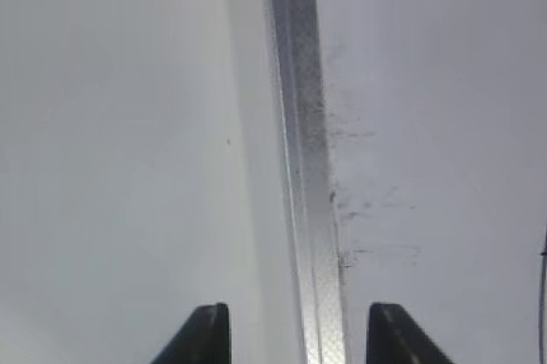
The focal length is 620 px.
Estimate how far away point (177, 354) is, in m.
0.095
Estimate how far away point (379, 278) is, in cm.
25.8
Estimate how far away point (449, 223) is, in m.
0.252
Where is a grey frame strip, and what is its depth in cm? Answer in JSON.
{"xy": [319, 308], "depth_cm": 26.1}
